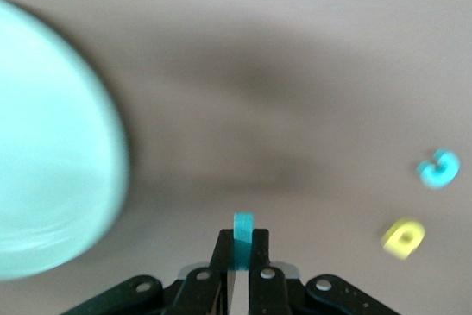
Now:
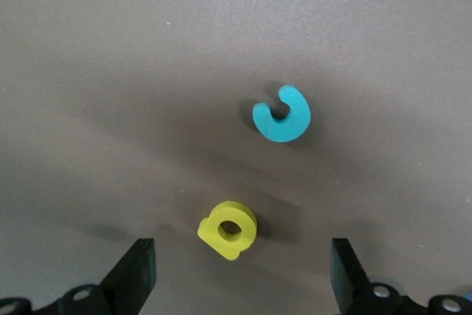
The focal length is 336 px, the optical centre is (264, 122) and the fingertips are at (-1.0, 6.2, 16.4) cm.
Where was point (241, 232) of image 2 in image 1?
[412, 238]
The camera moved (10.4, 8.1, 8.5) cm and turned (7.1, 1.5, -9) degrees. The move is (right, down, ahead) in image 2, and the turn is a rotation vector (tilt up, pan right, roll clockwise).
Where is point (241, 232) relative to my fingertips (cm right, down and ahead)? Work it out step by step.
Same point in image 1: (412, 238)
Lens distortion: small
With the camera's turn undone = (412, 238) rotated by (-7.1, -1.5, 9) degrees = (386, 308)
Shift in x = 386 - 241 = 145 px
Pixels from centre = 386 - 264 = 122 px
Depth = (focal length * move right - pixels from centre * move ahead) / shift = (336 * 10.4 - 122 * 8.5) / 145 = (3494.4 - 1037) / 145 = 2457.4 / 145 = 16.9 cm
Right of the camera = (x - centre x) * depth / focal length = (241 - 264) * 16.9 / 336 = -1.2 cm
Down from the camera = (y - centre y) * depth / focal length = (232 - 122) * 16.9 / 336 = 5.5 cm
From the fingertips = (right, down, depth) - fingertips = (-1.2, 5.5, 16.9) - (-1.0, 6.2, 16.4) = (-0.2, -0.7, 0.5) cm
Would the fingertips close on that exact spot? maybe
